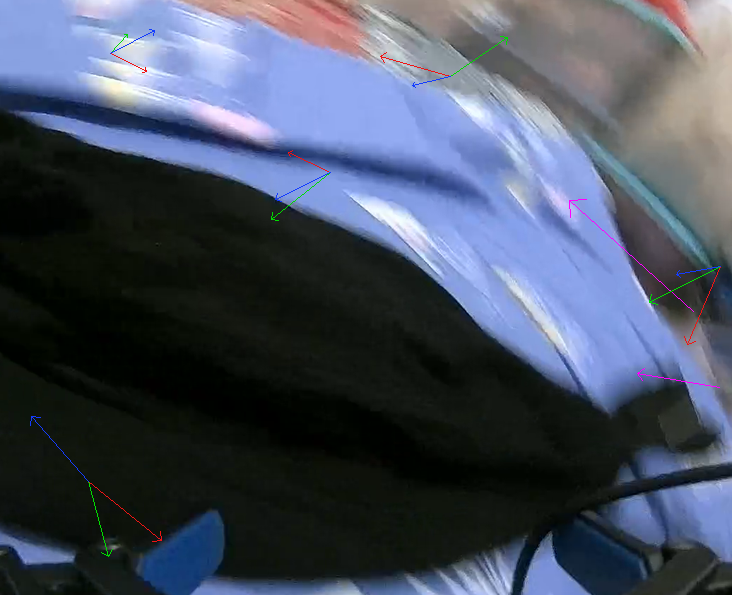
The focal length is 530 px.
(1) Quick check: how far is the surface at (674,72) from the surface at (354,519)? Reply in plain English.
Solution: distance from the surface at (674,72) to the surface at (354,519) is roughly 110.7 centimetres
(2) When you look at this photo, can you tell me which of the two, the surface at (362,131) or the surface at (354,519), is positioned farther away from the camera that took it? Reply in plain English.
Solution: Ranking the surface at (362,131) and the surface at (354,519) by depth, the farther comes out as the surface at (362,131).
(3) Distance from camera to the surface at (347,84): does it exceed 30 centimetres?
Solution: Yes
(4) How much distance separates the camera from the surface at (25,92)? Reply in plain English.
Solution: From the lens, the surface at (25,92) is about 34.6 centimetres away.
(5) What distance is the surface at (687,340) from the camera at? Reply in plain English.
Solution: In this image, the depth of the surface at (687,340) is roughly 84.6 centimetres.
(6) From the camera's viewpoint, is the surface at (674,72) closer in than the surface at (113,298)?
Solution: No
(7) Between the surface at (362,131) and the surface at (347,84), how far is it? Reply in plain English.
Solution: A straight line from the surface at (347,84) to the surface at (362,131) would be 7.1 centimetres long.
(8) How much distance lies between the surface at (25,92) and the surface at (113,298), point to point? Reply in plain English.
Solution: The surface at (25,92) and the surface at (113,298) sit about 27.8 centimetres from each other.
